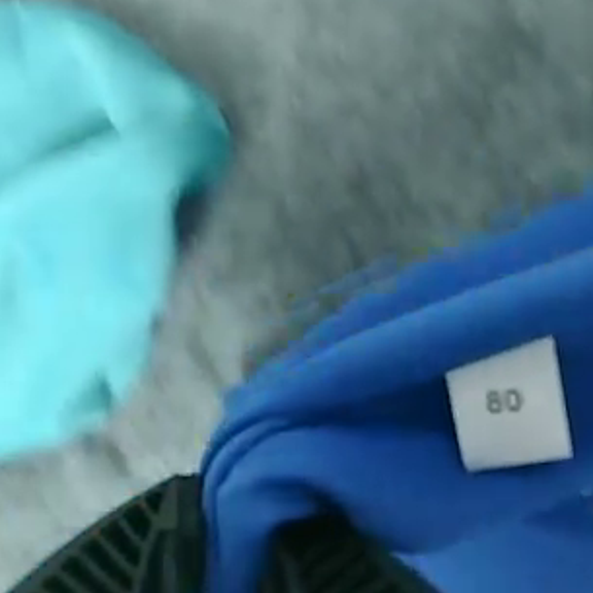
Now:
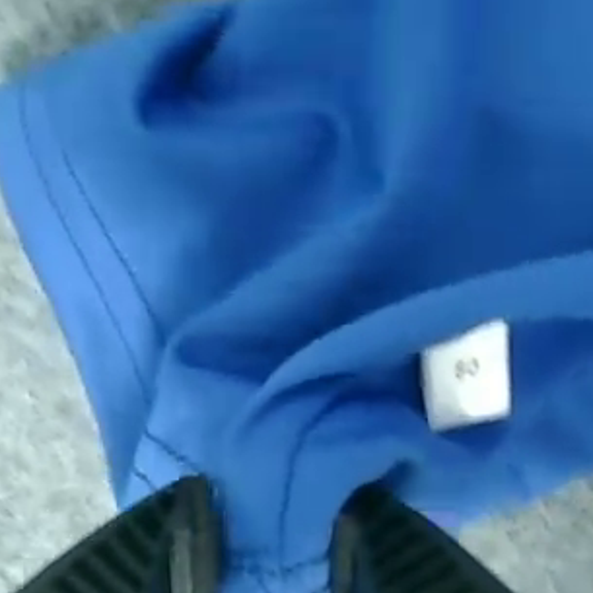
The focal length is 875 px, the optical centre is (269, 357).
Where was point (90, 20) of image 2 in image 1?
hidden
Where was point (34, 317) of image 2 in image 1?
out of view
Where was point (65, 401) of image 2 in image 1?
out of view
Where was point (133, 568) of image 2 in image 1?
on the gripper
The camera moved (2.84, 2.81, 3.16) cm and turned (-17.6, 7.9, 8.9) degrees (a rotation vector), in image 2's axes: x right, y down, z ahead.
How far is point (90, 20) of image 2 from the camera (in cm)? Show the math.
In image 1: hidden, so can't triangulate
Depth by eye: about 17.3 cm
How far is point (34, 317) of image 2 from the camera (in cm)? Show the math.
In image 1: out of view, so can't triangulate
Depth by eye: about 19.5 cm
